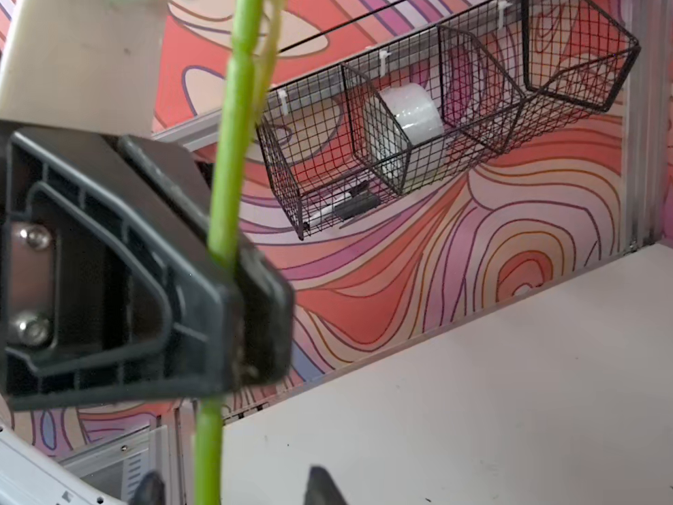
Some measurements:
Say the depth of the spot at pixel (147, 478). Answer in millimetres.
86
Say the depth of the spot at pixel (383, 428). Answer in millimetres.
597
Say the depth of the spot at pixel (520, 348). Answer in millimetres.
673
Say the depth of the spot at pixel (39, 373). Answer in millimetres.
93
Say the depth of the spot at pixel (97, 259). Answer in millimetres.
102
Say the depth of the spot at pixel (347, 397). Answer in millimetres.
648
